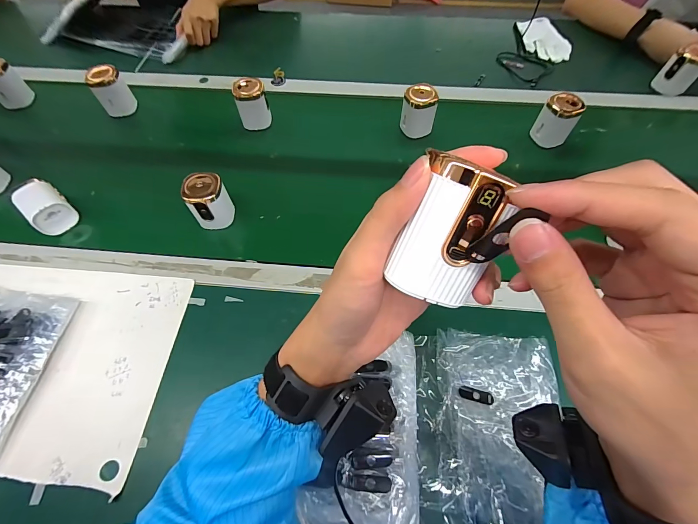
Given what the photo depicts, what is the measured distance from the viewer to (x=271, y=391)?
0.778 feet

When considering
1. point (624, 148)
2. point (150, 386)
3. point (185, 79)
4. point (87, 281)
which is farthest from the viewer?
point (624, 148)

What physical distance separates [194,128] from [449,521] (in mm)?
880

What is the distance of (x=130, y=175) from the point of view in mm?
763

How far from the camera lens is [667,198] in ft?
0.370

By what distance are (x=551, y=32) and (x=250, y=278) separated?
2.906 feet

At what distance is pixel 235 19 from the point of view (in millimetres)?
816

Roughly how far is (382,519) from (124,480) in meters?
0.281

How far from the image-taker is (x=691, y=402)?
0.120 m

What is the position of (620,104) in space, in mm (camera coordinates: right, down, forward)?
(627, -363, 768)

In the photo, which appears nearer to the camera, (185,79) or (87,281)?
(87,281)

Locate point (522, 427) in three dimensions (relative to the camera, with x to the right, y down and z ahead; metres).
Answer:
(0.107, 0.103, 0.206)

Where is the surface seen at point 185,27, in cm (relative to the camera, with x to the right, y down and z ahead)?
(-36.1, -51.9, 73.6)

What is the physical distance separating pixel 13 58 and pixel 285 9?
33.33 inches

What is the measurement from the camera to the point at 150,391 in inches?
16.00

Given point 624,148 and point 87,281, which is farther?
point 624,148

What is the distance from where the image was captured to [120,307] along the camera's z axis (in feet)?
1.508

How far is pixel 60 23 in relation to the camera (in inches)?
28.55

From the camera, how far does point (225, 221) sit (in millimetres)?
518

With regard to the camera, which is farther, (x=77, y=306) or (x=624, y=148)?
(x=624, y=148)

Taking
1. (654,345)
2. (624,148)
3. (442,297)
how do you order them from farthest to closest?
1. (624,148)
2. (442,297)
3. (654,345)

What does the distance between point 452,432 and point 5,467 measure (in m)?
0.497

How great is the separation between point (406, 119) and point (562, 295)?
21.70 inches
